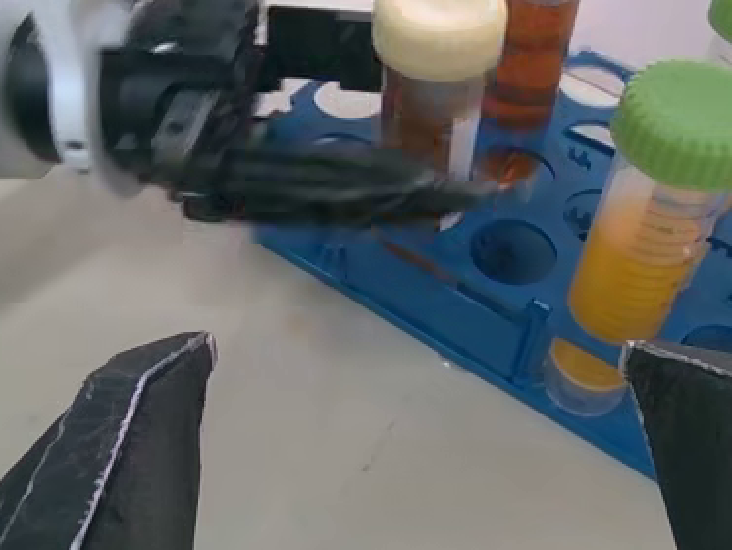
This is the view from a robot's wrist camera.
(1) From where this photo was taken, how far away is pixel (x=695, y=474)? (Unit: cm) Leave out the unit.
Solution: 8.6
(2) From where this photo was taken, how far away is pixel (x=183, y=160)? (Unit: cm) Leave out the unit.
Solution: 20.7
(3) From where this photo was taken, how far away is pixel (x=0, y=195)? (Unit: cm) Leave out the unit.
Solution: 30.8
(4) From where this photo was taken, how far away is pixel (x=713, y=421)? (Unit: cm) Leave out the unit.
Solution: 8.2
(5) From where this photo was taken, how far away is pixel (x=364, y=423)? (Unit: cm) Leave out the unit.
Solution: 25.2
(6) From where this photo was taken, how far away is pixel (x=591, y=75)? (Unit: cm) Leave out the unit.
Solution: 31.8
(7) How far does pixel (x=364, y=423) sit from pixel (x=591, y=75)? (Unit: cm) Leave out the unit.
Solution: 17.4
